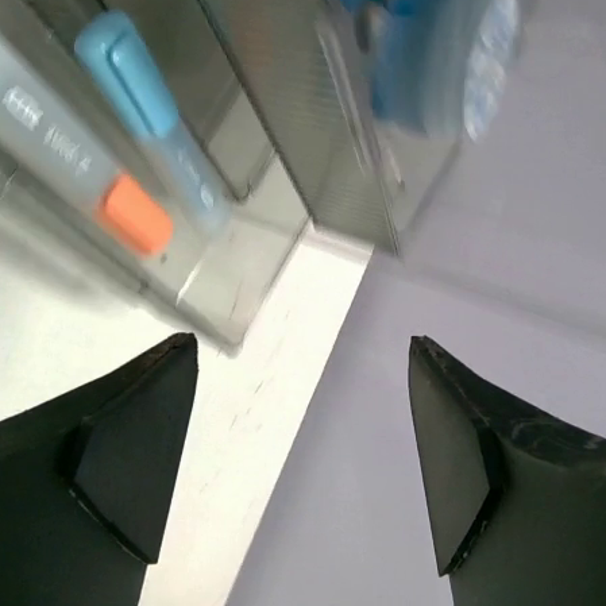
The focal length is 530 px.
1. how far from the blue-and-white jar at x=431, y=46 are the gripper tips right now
Around 14.2 centimeters.
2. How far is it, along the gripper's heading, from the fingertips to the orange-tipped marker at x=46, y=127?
Around 7.3 centimeters.
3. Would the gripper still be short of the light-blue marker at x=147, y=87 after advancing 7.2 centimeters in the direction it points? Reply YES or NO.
YES.
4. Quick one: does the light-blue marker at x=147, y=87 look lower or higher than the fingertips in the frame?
Higher.
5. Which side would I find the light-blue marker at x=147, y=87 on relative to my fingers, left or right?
Left.
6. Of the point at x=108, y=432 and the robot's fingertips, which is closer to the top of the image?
The robot's fingertips.
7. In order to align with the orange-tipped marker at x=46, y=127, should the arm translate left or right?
Left.
